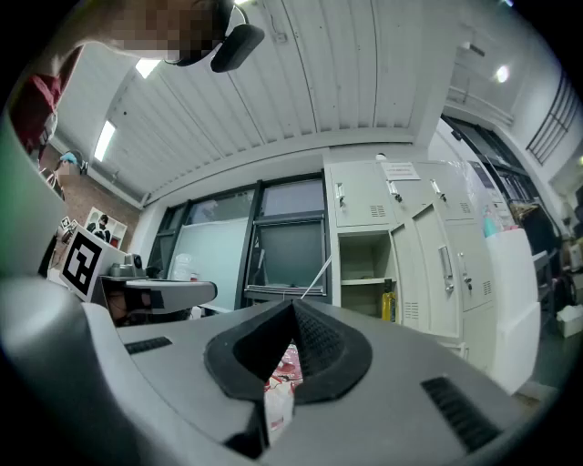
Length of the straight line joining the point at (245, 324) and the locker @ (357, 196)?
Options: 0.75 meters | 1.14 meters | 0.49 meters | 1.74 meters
0.75 meters

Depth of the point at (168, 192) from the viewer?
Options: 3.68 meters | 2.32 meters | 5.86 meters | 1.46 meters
2.32 meters

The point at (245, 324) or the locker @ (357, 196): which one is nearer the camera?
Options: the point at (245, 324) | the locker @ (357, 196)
the point at (245, 324)

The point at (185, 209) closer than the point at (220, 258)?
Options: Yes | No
No

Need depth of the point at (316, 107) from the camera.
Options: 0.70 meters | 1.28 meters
1.28 meters

